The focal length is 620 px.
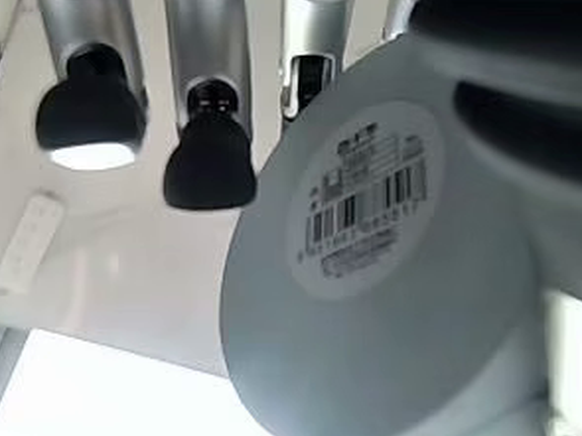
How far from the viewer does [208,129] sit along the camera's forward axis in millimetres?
126

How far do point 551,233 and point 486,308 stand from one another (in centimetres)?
1.5

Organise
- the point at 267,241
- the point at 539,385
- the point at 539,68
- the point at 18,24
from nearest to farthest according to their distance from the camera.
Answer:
the point at 539,68, the point at 539,385, the point at 267,241, the point at 18,24

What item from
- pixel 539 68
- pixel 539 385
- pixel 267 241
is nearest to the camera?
pixel 539 68

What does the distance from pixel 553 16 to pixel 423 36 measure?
1.5 cm

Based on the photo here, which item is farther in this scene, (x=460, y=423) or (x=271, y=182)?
(x=271, y=182)

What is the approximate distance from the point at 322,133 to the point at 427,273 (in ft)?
0.141

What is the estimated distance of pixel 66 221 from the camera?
1.316 metres

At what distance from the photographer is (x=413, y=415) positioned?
8.4cm

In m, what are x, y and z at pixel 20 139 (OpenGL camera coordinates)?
(-0.529, 0.154, -1.227)

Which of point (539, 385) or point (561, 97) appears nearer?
point (561, 97)

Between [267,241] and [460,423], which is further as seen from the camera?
[267,241]

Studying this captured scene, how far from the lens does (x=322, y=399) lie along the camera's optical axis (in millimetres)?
98

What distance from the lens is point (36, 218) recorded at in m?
1.267

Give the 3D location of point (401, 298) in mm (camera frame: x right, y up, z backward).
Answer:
(17, -12, -91)

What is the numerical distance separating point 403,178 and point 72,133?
61mm

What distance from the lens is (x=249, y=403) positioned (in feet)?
0.370

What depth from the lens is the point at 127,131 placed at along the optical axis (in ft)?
0.370

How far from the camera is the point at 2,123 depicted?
1210 mm

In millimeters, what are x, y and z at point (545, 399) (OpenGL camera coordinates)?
(36, -25, -83)

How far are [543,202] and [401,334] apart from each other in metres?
0.031

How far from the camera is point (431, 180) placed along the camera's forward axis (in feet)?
0.308
